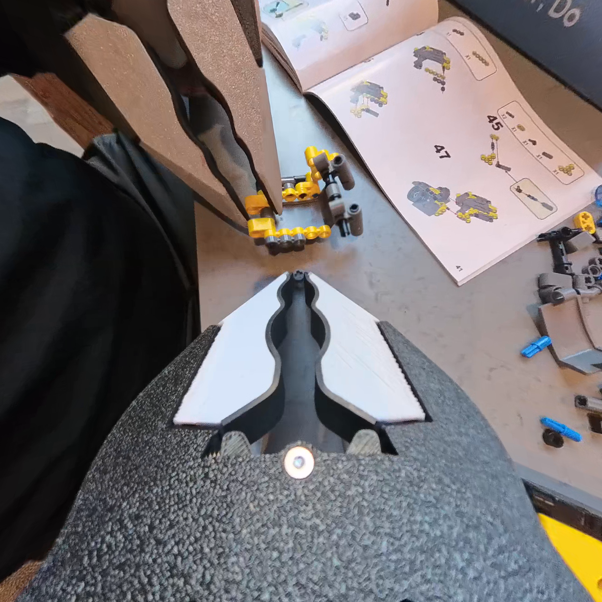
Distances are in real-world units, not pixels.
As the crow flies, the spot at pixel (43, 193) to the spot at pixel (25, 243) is 4 centimetres.
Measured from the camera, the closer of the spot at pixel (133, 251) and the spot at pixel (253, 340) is the spot at pixel (253, 340).
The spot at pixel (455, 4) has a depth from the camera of 21 centimetres.
